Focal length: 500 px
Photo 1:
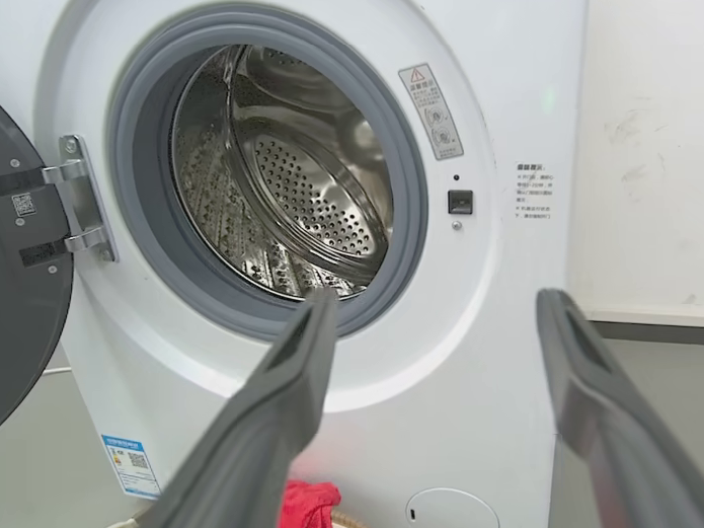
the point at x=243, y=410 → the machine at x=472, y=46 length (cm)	36.6
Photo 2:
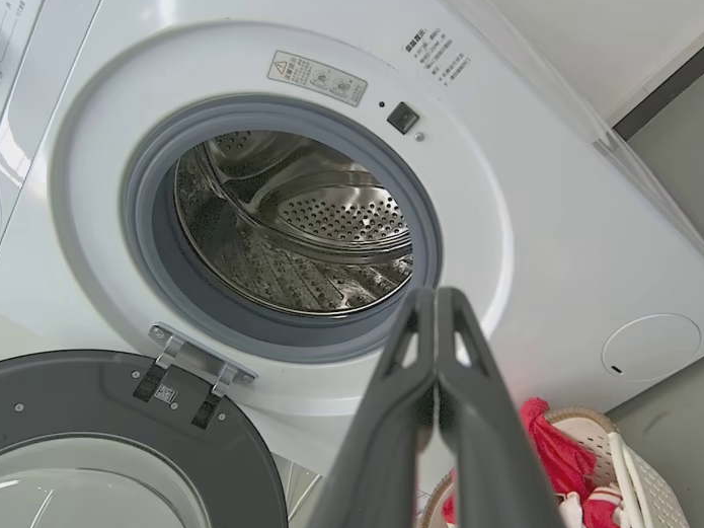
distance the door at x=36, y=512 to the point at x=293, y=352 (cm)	30.9
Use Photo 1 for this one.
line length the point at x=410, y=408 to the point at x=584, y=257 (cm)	64.4
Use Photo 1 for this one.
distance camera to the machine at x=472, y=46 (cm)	37.6
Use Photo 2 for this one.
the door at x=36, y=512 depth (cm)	55.6
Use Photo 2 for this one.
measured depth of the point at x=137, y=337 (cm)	67.3
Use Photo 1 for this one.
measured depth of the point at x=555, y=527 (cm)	65.1
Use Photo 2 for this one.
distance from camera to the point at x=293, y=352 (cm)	66.4
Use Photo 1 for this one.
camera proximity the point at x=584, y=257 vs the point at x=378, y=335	point at x=378, y=335
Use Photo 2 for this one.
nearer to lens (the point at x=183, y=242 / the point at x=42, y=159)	point at x=42, y=159
